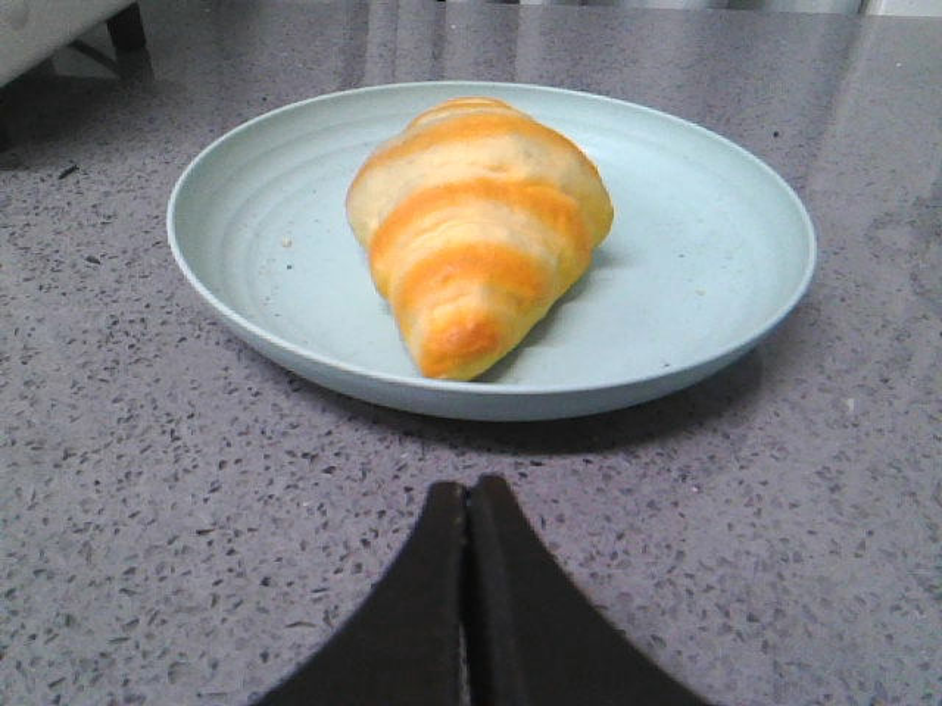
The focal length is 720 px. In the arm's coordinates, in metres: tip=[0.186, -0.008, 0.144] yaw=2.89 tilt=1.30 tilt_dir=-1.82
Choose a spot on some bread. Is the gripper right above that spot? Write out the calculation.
Bread: at (479, 227)
Spot straight below the gripper: (482, 653)
Gap right in the picture ≈ 0.002 m
Gap up in the picture ≈ 0.101 m
Picture right, in the arm's axes = (cos(yaw), sin(yaw)) = (cos(2.89), sin(2.89)) = (-0.969, 0.249)
Picture up, in the arm's axes = (-sin(yaw), cos(yaw)) = (-0.249, -0.969)
Move = gap right · picture right + gap up · picture up = 0.002 · (-0.969, 0.249) + 0.101 · (-0.249, -0.969) = (-0.027, -0.097) m
Target = tip + move = (0.186, -0.008) + (-0.027, -0.097) = (0.159, -0.105) m
Distance to move = √((-0.027)² + (-0.097)²) = 0.101 m
Lined up (within 0.02 m)? 0.101 ≥ 0.02, so no
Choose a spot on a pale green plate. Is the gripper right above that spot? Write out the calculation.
Pale green plate: at (707, 315)
Spot straight below the gripper: (482, 653)
Gap right in the picture ≈ 0.072 m
Gap up in the picture ≈ 0.106 m
Picture right, in the arm's axes = (cos(yaw), sin(yaw)) = (cos(2.89), sin(2.89)) = (-0.969, 0.249)
Picture up, in the arm's axes = (-sin(yaw), cos(yaw)) = (-0.249, -0.969)
Move = gap right · picture right + gap up · picture up = 0.072 · (-0.969, 0.249) + 0.106 · (-0.249, -0.969) = (-0.096, -0.085) m
Target = tip + move = (0.186, -0.008) + (-0.096, -0.085) = (0.090, -0.093) m
Distance to move = √((-0.096)² + (-0.085)²) = 0.128 m
Lined up (within 0.02 m)? 0.128 ≥ 0.02, so no
